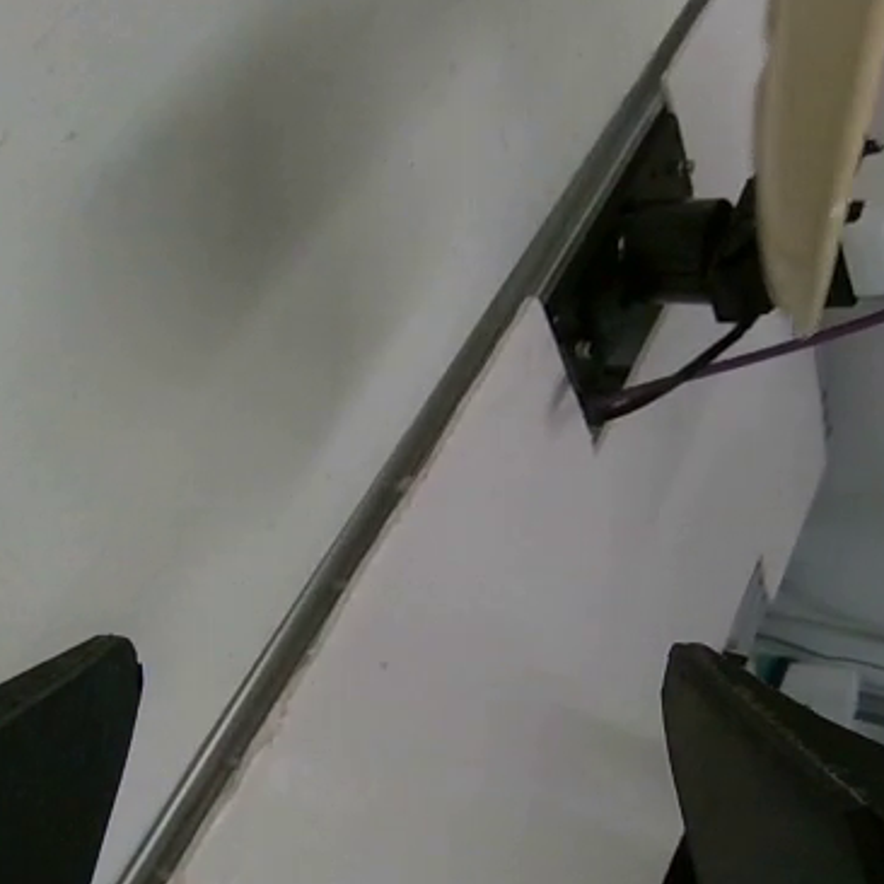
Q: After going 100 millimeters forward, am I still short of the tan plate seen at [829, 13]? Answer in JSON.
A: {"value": false}
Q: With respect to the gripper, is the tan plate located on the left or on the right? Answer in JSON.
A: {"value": "right"}
